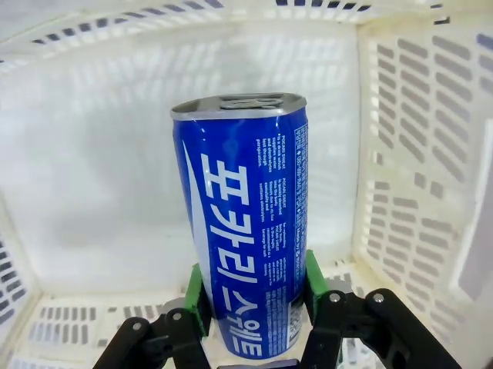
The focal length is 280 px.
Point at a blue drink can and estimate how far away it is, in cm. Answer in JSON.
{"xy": [242, 144], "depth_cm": 8.3}
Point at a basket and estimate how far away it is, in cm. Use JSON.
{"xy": [393, 74], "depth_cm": 17.9}
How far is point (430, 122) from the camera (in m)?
0.15
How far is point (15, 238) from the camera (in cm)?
21.7
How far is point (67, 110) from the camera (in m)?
0.19
